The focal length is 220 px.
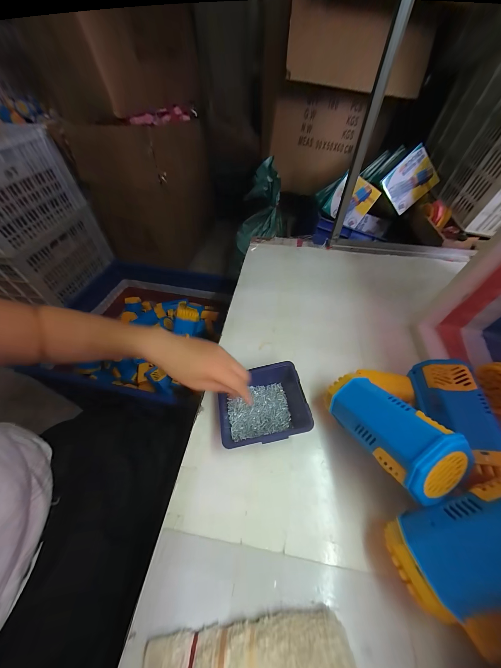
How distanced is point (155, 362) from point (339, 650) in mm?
327

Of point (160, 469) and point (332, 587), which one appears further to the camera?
point (160, 469)

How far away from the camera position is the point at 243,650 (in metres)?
0.206

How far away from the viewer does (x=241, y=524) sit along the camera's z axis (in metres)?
0.275

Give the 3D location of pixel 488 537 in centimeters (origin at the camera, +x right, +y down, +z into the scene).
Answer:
(20.2, 17.3, 18.8)

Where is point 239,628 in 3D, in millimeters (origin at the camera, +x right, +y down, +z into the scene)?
(-11, 287, 216)

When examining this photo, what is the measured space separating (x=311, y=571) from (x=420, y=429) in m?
0.201

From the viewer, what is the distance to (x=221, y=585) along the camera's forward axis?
0.240 metres

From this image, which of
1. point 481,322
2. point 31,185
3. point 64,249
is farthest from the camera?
point 64,249

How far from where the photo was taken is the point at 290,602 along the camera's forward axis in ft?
0.764

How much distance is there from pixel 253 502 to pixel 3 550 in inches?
9.26

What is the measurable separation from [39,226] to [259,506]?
170.8 cm

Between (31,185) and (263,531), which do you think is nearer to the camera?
(263,531)

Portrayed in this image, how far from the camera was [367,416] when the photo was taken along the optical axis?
0.895 feet

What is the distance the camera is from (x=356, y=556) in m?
0.259

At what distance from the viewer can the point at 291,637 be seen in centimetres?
21.0

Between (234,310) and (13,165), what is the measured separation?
1.512m

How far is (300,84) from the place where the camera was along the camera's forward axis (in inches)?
32.73

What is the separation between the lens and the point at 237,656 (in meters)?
0.204

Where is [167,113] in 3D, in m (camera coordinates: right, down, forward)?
(-0.438, -1.164, 1.171)

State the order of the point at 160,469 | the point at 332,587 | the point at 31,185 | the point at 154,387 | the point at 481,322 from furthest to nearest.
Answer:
the point at 31,185 → the point at 154,387 → the point at 481,322 → the point at 160,469 → the point at 332,587

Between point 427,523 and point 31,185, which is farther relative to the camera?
point 31,185

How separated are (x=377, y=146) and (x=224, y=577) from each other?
1.581 metres
